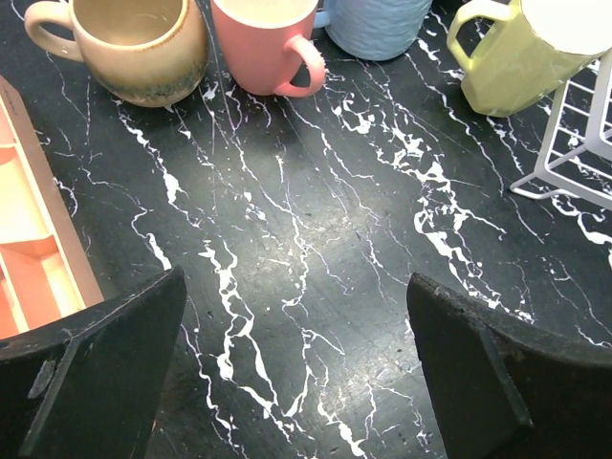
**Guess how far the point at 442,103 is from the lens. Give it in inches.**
15.1 in.

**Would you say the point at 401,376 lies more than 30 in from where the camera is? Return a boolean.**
False

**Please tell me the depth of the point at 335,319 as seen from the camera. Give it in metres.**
0.321 m.

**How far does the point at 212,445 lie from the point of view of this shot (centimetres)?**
28.9 cm.

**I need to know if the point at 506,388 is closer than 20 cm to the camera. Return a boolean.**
True

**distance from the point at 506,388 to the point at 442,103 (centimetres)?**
36.3 cm.

